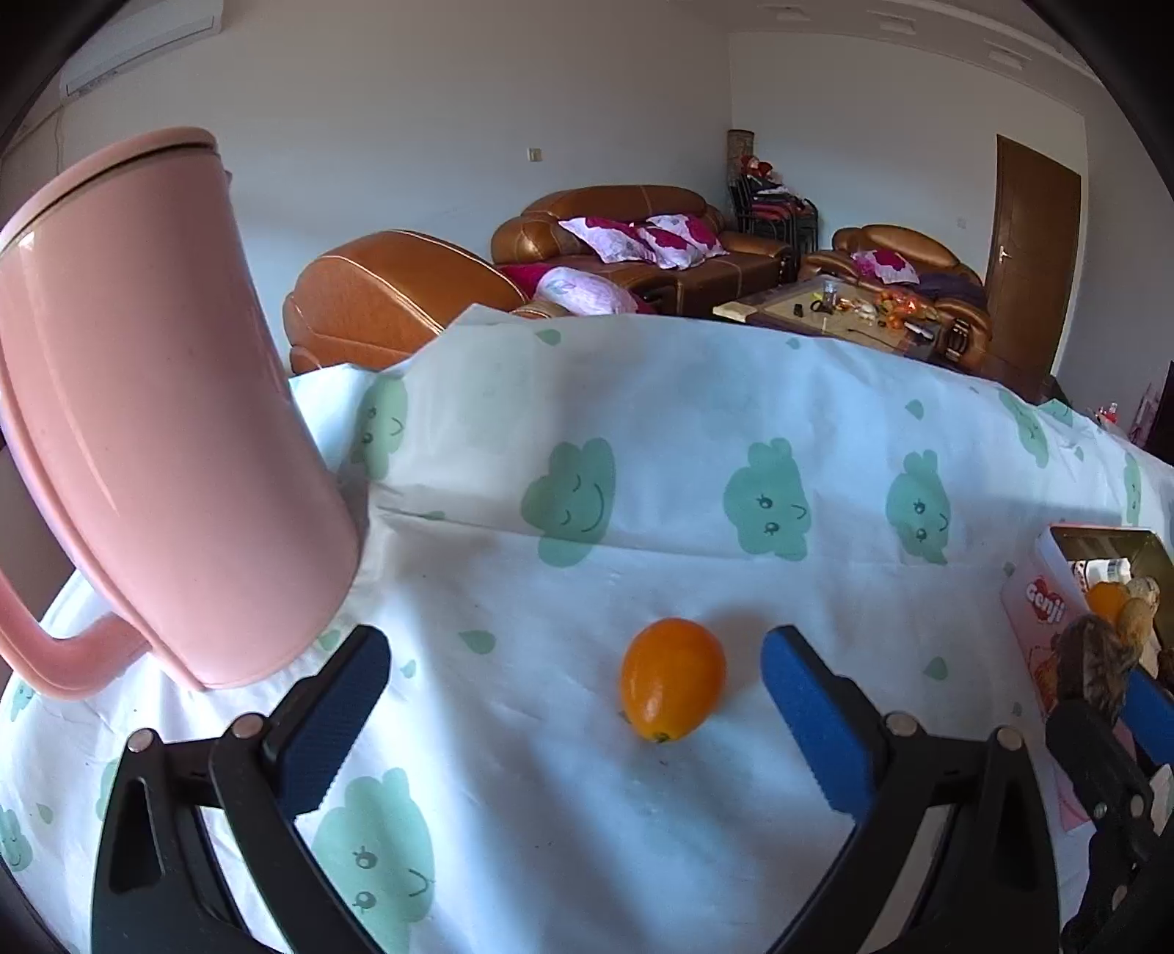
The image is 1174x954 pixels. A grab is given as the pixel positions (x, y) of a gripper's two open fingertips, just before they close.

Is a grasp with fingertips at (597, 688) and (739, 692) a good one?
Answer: Yes

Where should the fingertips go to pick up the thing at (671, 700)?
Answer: [[591, 663], [745, 713]]

